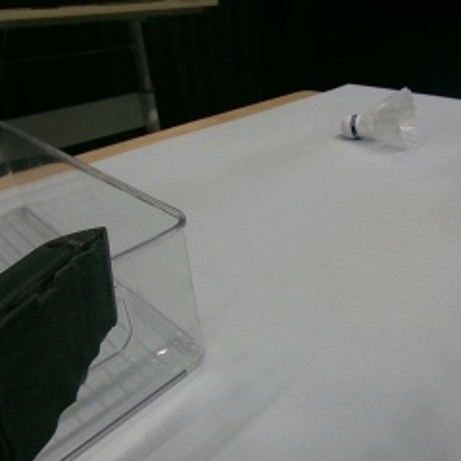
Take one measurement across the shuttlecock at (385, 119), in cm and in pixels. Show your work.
True span ≈ 8.0 cm
Edges: (342, 119), (413, 119)
Span in the image = 413 - 342 = 71 px
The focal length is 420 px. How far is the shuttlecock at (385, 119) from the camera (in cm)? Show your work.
Distance from the camera = focal length * true span / span in the image = 420 * 8.0 / 71 = 47.3 cm
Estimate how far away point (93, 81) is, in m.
1.659
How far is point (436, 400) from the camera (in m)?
0.181
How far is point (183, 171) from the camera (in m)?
0.414
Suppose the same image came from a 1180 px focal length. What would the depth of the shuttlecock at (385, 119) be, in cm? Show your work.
Distance from the camera = focal length * true span / span in the image = 1180 * 8.0 / 71 = 133.0 cm
